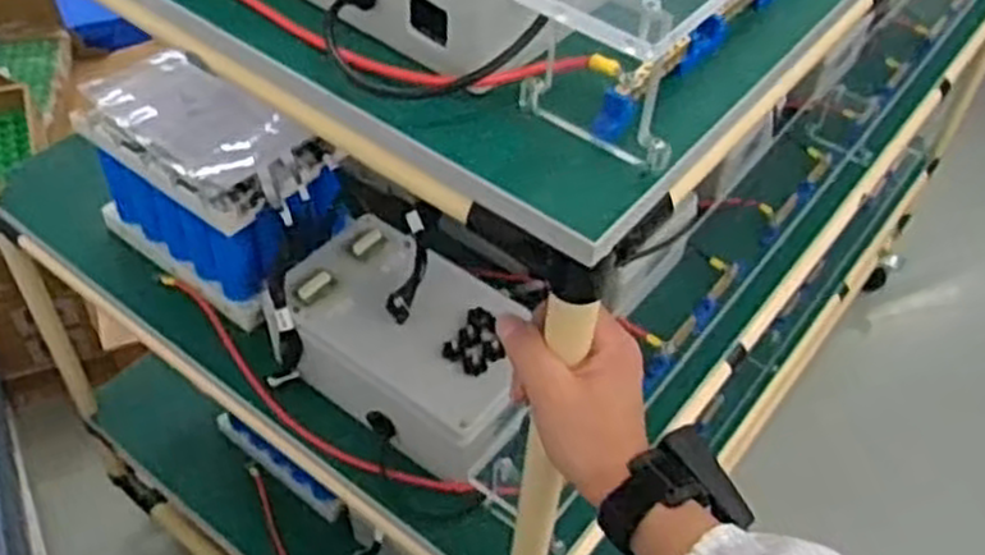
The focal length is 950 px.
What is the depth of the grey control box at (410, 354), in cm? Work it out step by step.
Opposite edges: (290, 270), (507, 424)
Physical span ≈ 25.7 cm
Span in the image = √((507 − 290)² + (424 − 270)²) = 266 px
Depth = focal length × physical span ÷ span in the image = 950 × 25.7 ÷ 266 = 91.8 cm
